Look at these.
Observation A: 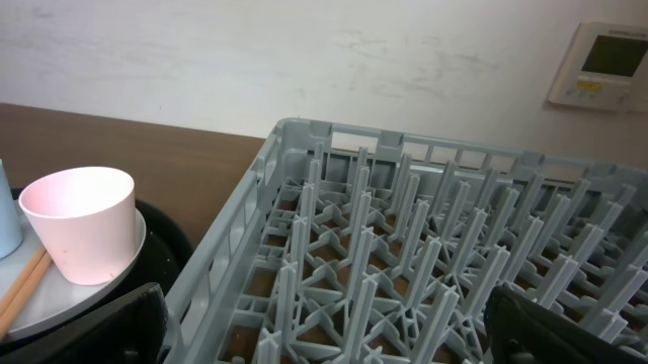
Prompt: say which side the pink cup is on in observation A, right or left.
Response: left

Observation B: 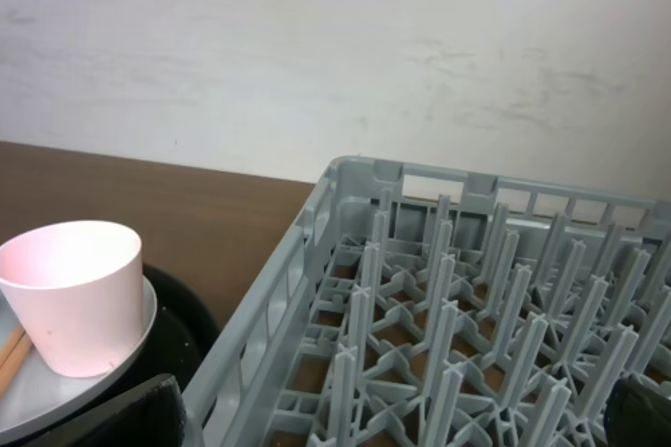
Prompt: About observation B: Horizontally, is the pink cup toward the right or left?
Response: left

